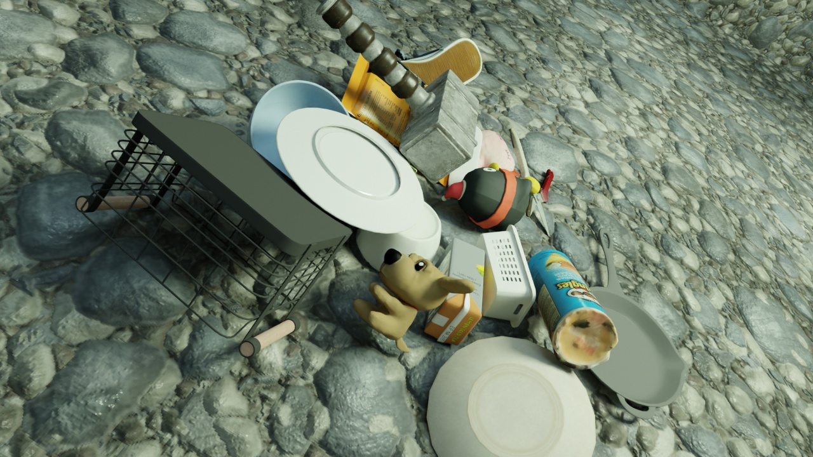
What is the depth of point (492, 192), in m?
0.839
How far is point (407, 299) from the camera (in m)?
0.620
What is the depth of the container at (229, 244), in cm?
60.8
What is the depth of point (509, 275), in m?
0.778
